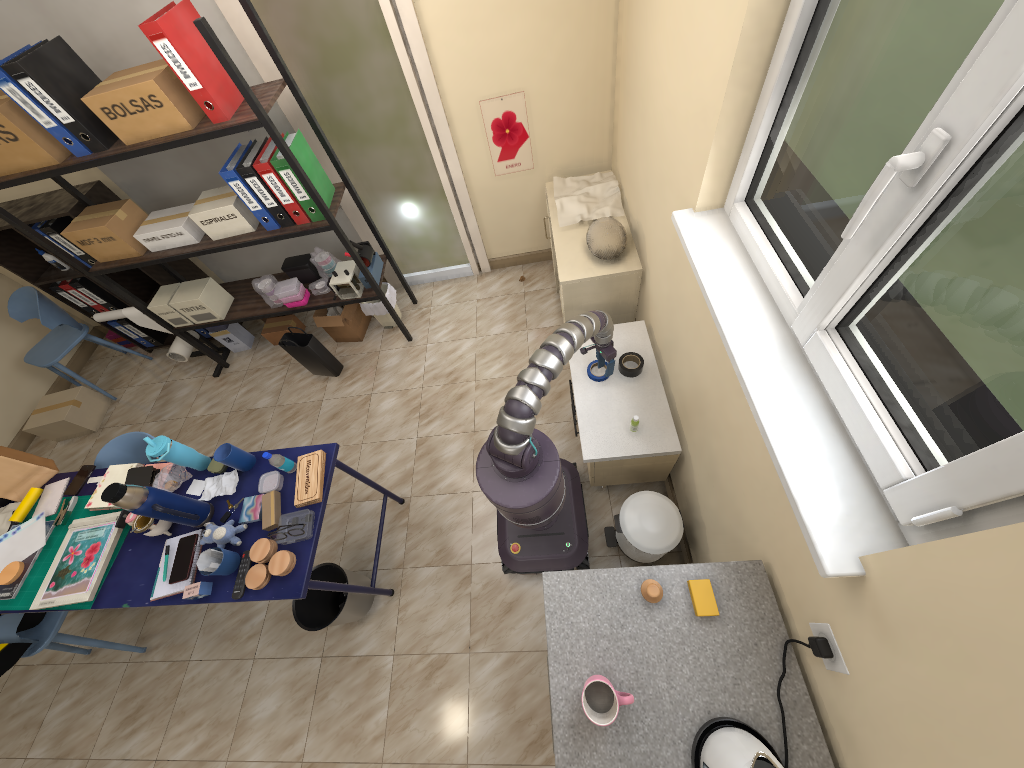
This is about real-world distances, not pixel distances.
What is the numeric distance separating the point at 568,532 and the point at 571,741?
0.88 m

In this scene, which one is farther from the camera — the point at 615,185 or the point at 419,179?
the point at 419,179

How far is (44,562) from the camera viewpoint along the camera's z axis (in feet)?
4.88

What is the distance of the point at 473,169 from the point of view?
2366 millimetres

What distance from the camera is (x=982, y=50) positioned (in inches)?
18.16

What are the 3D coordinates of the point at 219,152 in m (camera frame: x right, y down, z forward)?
(-1.730, -1.369, 2.218)

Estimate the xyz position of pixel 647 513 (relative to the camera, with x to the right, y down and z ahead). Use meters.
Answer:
(0.554, 0.529, 1.533)

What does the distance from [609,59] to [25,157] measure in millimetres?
2745

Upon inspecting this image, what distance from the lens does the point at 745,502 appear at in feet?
3.52

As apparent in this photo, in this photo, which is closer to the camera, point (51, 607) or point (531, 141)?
point (51, 607)

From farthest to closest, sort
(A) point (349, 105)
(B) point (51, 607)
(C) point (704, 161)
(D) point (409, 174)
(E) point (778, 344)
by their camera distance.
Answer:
(D) point (409, 174) → (A) point (349, 105) → (B) point (51, 607) → (C) point (704, 161) → (E) point (778, 344)

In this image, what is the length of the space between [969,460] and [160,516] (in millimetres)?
2038

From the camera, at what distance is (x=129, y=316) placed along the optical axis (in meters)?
2.53

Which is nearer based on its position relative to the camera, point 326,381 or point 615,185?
point 615,185

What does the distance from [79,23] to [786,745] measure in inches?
144.24

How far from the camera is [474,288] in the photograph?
2960 mm

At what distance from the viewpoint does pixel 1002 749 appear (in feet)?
1.50

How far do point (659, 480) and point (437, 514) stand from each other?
1.20m

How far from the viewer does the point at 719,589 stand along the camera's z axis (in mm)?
965

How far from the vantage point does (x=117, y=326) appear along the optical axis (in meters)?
2.99

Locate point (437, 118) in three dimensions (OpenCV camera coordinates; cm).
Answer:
(-41.5, -147.9, 208.9)

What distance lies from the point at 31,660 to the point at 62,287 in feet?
7.64

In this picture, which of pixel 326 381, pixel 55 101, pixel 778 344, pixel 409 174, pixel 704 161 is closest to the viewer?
pixel 778 344
